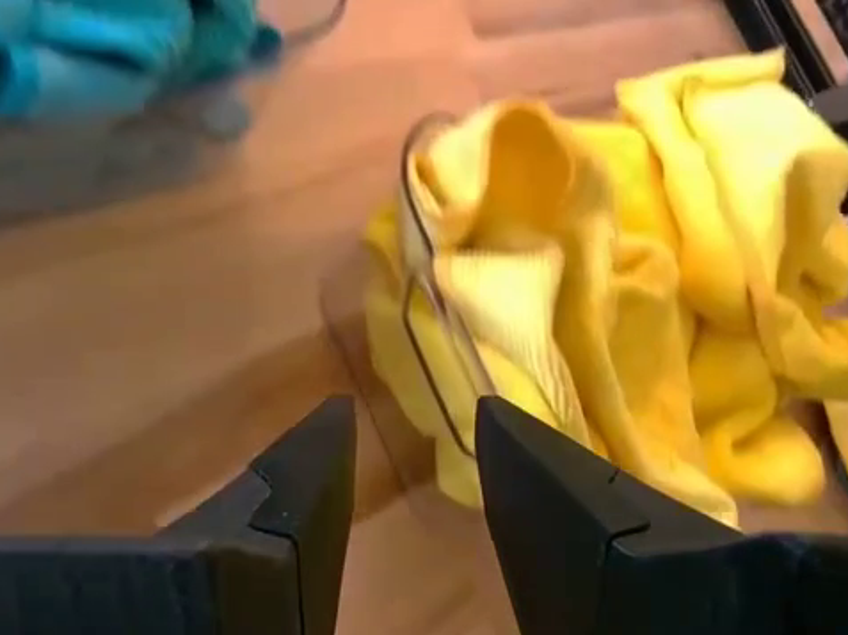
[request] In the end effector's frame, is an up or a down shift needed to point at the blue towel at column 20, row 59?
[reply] Up
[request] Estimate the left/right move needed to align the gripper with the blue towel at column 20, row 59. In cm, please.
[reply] 9.8 cm left
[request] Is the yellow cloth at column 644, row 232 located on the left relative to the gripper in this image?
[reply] No
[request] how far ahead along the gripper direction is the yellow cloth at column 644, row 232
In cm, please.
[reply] 13.8 cm
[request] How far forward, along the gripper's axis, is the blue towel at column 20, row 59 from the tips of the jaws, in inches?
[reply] 2.4 in
